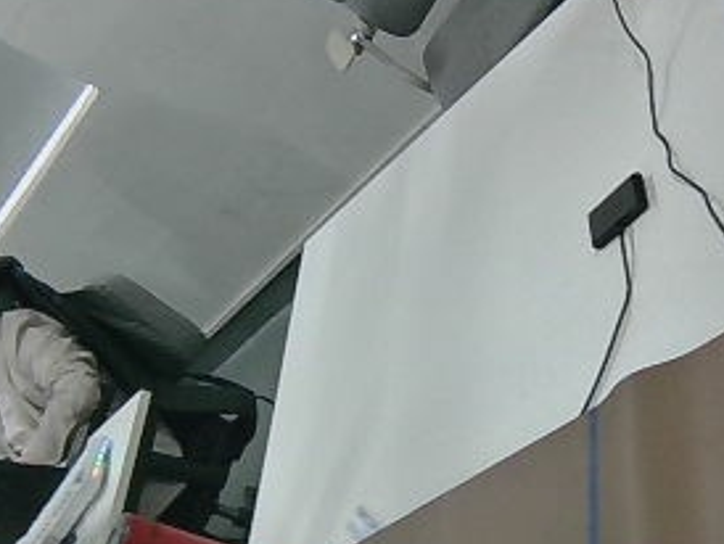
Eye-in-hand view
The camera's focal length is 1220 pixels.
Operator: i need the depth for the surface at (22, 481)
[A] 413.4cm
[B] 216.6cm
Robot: B
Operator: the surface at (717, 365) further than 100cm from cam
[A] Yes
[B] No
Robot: B
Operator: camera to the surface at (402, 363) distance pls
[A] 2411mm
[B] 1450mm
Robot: B
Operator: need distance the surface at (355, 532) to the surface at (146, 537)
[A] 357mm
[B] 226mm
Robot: B
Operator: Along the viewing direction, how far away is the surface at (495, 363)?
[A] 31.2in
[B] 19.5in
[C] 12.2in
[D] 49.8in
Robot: D
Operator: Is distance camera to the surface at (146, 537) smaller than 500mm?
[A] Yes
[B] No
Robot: B
